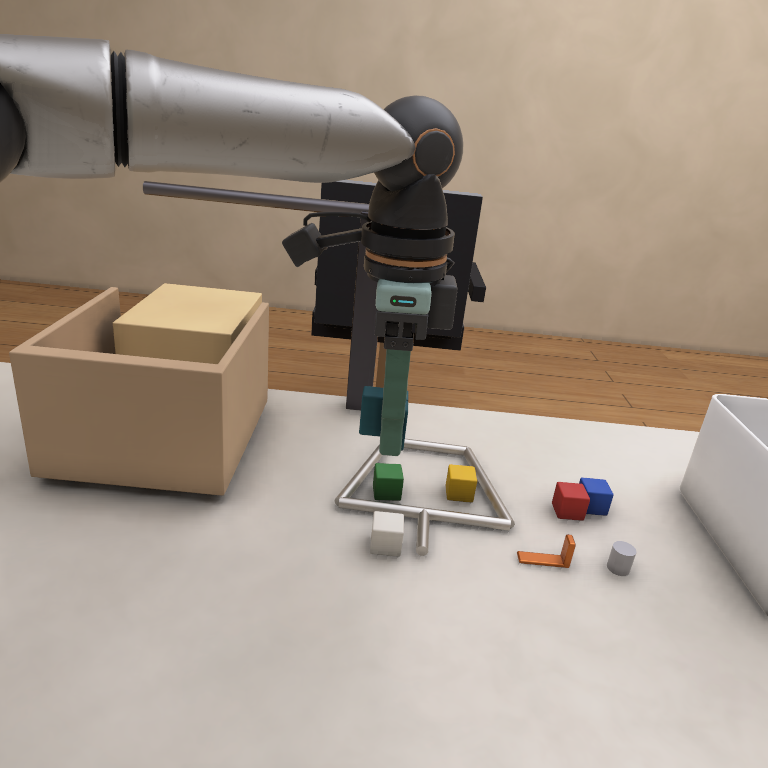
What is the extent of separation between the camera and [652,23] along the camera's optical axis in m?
2.953

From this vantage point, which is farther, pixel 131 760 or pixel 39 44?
pixel 131 760

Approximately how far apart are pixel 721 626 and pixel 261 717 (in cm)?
40.5

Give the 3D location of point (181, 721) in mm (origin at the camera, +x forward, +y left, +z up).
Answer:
(418, 138, -230)

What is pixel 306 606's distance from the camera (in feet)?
1.712

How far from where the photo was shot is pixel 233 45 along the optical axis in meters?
3.050

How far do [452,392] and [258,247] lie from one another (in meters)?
1.475

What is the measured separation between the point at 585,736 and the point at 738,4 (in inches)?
140.24

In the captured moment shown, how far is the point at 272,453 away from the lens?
0.734 m

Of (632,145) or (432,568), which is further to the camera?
(632,145)

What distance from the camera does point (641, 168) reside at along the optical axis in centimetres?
322.9

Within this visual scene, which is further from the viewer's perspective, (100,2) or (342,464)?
(100,2)

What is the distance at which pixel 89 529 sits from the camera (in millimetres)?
583

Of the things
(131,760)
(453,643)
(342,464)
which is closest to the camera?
(131,760)

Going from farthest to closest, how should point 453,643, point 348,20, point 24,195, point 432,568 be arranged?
1. point 24,195
2. point 348,20
3. point 432,568
4. point 453,643

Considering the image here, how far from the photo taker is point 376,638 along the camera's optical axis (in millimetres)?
498

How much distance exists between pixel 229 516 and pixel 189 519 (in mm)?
39

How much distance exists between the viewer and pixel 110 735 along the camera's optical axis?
0.405 meters

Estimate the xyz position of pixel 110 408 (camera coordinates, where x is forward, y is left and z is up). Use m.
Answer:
(0.593, 0.265, -0.024)

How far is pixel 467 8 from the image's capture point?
2.952 m

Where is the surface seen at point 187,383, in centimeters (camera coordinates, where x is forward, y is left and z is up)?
(57.9, 18.6, 0.0)

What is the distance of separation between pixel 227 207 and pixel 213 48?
0.771m
